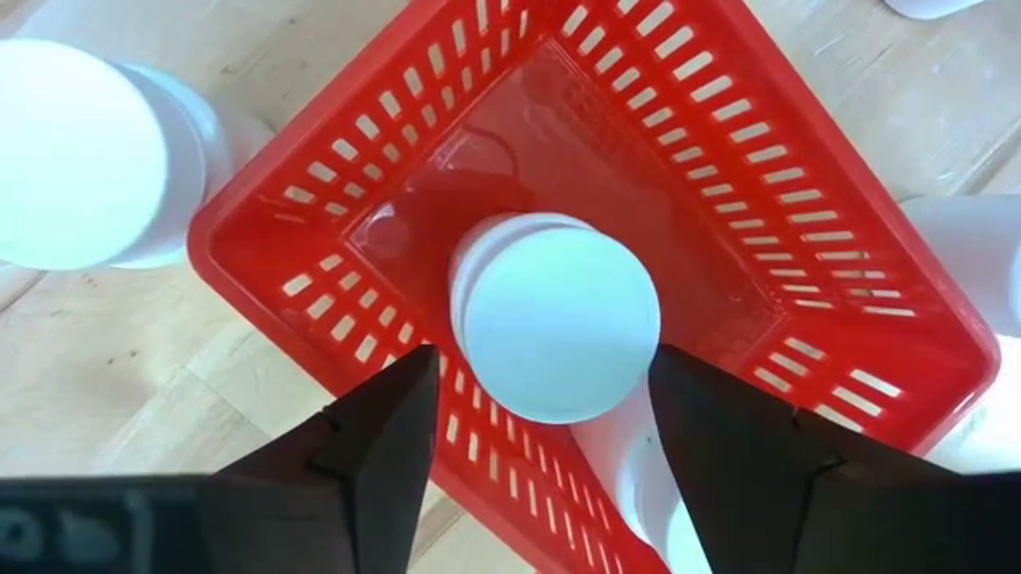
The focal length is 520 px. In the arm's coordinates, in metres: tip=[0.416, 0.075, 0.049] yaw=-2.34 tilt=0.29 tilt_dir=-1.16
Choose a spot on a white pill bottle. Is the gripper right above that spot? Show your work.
White pill bottle: at (555, 319)
Going straight down, the gripper lands at: (557, 374)
Gap right in the image ≈ -0.003 m
Gap up in the image ≈ 0.014 m
Image right, in the arm's axes = (cos(yaw), sin(yaw)) = (cos(-2.34), sin(-2.34)) = (-0.696, -0.718)
Image up, in the arm's axes = (-sin(yaw), cos(yaw)) = (0.718, -0.696)
Move = gap right × image right + gap up × image up = -0.003 × (-0.696, -0.718) + 0.014 × (0.718, -0.696) = (0.012, -0.008) m
New position = tip + move = (0.416, 0.075) + (0.012, -0.008) = (0.428, 0.067) m
Length of the move = √(0.012² + (-0.008)²) = 0.014 m
Lined up (within 0.02 m)? 0.014 < 0.02, so yes
